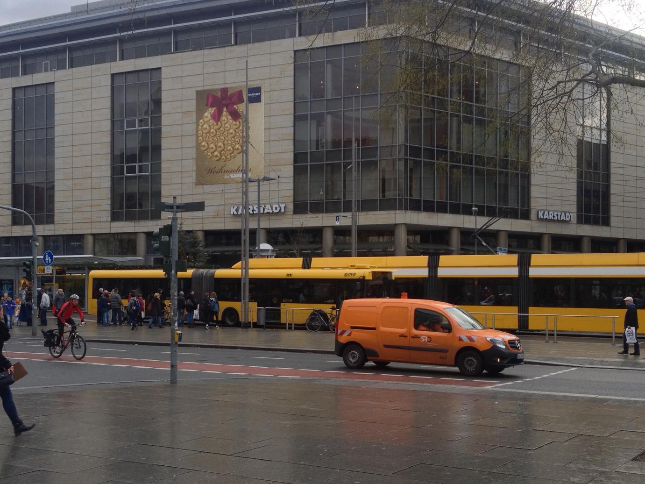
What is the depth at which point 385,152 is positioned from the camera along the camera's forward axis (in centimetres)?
5646

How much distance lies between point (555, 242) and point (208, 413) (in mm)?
58632

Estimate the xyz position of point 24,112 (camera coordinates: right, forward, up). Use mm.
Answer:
(-25583, 71494, 11123)

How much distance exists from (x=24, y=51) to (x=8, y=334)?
66.6 m

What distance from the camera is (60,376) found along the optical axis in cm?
1816

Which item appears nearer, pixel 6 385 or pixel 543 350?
pixel 6 385

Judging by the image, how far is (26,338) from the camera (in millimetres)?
31647

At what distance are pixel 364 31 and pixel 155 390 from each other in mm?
7242

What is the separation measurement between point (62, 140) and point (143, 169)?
8815 millimetres

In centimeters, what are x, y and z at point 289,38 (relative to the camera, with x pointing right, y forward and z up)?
(-238, 6001, 1444)

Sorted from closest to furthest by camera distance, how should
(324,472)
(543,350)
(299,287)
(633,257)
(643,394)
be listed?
(324,472)
(643,394)
(543,350)
(633,257)
(299,287)

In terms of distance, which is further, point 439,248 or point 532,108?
point 439,248

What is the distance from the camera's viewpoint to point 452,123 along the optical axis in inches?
1842

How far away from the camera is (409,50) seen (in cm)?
1136

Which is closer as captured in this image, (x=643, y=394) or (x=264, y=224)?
(x=643, y=394)

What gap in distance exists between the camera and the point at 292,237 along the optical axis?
6027cm

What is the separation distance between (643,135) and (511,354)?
42.5 m

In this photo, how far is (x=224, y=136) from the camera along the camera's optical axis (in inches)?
2332

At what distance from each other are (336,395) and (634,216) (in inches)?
2369

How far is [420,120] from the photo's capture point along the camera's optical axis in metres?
55.3

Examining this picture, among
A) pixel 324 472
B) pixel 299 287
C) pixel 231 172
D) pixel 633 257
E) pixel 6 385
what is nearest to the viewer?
pixel 324 472

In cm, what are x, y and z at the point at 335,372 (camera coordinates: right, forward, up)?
(30, 1975, -308)

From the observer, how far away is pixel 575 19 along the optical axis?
450 inches
